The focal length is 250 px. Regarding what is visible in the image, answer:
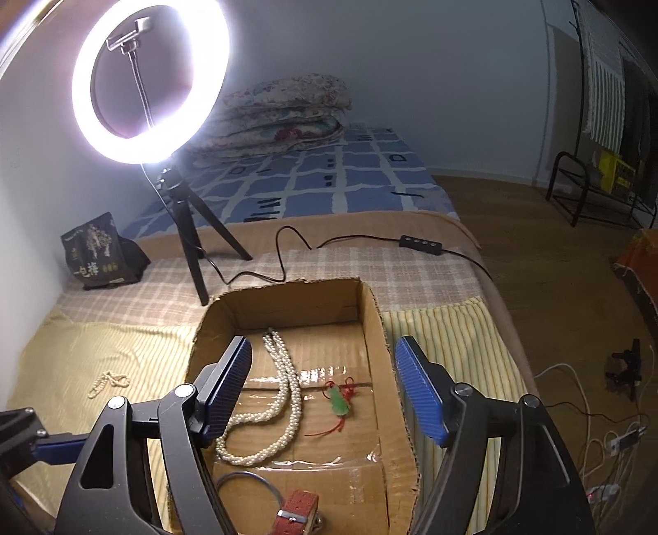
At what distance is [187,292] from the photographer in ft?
1.218

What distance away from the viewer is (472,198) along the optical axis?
119.2 cm

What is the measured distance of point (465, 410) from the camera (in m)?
0.061

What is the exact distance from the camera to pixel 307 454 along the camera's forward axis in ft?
0.597

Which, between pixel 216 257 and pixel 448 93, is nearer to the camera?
pixel 216 257

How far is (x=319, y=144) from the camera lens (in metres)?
0.954

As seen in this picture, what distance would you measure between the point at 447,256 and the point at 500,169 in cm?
156.1

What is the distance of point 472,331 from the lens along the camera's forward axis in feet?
0.813

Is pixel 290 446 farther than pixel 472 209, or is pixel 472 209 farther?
pixel 472 209

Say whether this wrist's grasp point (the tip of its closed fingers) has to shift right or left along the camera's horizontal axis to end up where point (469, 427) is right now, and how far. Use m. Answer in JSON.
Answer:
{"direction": "right", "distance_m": 0.041}

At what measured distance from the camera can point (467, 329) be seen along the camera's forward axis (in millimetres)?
252

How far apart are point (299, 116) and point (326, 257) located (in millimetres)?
750

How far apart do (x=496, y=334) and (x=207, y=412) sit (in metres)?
0.295

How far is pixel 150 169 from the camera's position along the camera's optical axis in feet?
0.889

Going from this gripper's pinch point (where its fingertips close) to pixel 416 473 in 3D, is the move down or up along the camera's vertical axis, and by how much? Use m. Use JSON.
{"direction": "down", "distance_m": 0.092}

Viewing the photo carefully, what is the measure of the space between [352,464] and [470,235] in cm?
41.8

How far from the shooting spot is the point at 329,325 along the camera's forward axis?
0.286 metres

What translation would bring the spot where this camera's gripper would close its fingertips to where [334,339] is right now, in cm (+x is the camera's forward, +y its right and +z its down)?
(14.1, 1.1, 3.5)

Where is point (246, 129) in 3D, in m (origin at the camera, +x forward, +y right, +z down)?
(0.894, -0.320, -0.599)

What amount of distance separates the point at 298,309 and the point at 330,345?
5.3 cm

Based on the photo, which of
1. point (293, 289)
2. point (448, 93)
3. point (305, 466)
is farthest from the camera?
point (448, 93)

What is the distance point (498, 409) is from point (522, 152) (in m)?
1.929

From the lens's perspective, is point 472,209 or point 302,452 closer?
point 302,452

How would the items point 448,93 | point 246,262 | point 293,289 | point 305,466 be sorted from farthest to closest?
point 448,93 > point 246,262 > point 293,289 > point 305,466

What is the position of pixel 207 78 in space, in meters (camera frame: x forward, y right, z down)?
(0.191, -0.126, -0.210)

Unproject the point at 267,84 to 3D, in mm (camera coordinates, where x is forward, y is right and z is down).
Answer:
(783, -222, -750)

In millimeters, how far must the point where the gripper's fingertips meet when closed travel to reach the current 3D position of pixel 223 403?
65
